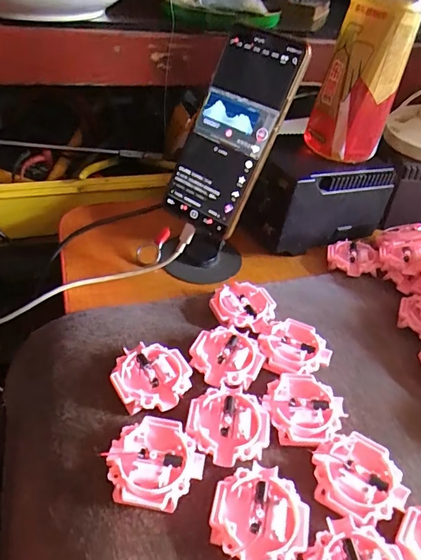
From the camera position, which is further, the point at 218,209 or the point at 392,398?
the point at 218,209

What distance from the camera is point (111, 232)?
0.44 meters

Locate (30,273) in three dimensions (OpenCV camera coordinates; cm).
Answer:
(-24.0, -0.9, 57.6)

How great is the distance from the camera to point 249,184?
36.0 centimetres

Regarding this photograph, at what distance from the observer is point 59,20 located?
397 mm

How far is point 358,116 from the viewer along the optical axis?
418mm

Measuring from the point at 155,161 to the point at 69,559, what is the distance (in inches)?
17.69

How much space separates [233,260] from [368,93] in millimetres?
204

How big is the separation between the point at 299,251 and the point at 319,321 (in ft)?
0.35

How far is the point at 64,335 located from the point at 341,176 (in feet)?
0.98

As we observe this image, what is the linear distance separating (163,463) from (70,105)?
0.48 m

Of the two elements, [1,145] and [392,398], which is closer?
[392,398]

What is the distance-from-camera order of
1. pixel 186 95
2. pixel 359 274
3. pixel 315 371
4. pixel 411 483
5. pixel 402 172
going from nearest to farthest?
1. pixel 411 483
2. pixel 315 371
3. pixel 359 274
4. pixel 402 172
5. pixel 186 95

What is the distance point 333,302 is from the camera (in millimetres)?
401

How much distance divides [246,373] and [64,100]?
0.44 metres

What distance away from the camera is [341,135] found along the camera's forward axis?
42.9cm

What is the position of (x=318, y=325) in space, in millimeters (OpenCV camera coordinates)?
(94, 39, 376)

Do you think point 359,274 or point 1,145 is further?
point 1,145

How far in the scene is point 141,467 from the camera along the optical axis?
0.25 m

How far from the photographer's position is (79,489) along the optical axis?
0.838 ft

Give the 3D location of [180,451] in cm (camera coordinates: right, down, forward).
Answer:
(-1.8, 10.4, 26.1)

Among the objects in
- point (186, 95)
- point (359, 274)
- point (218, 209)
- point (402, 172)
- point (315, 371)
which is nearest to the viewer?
point (315, 371)

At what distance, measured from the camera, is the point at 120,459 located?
252 mm
